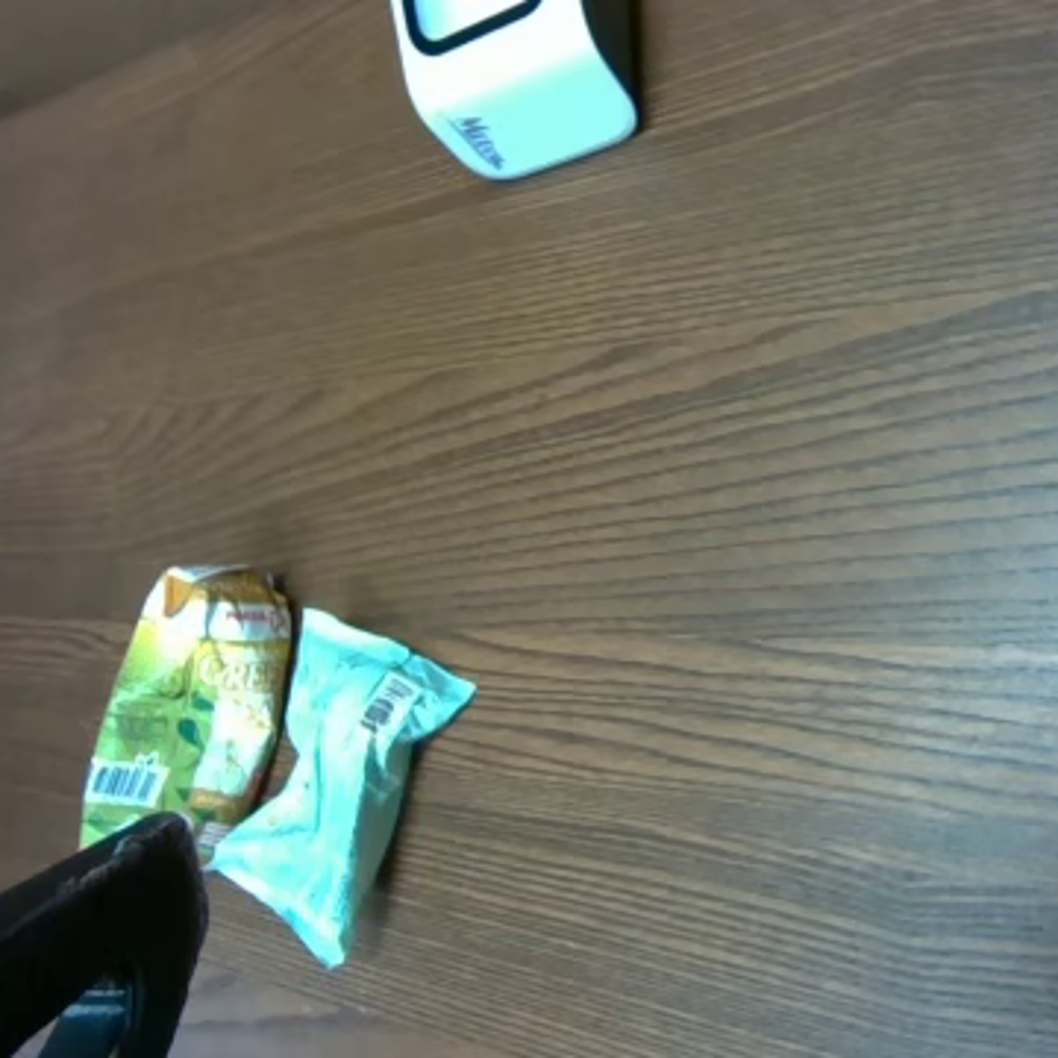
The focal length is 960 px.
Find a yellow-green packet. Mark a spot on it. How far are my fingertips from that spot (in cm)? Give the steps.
Where the fingertips would meet: at (656, 874), depth ≈ 9.5 cm
Yellow-green packet: at (192, 709), depth ≈ 41.9 cm
Forward = object depth - fingertip depth = 41.9 - 9.5 = 32.4 cm
Right of the fingertips ≈ -20.5 cm
Down from the fingertips ≈ 4.7 cm
Straight-line distance = √(forward² + right² + down²) = √(32.4² + (-20.5)² + 4.7²) = 38.6 cm
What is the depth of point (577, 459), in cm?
40.0
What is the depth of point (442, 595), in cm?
42.2
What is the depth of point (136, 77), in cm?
63.7
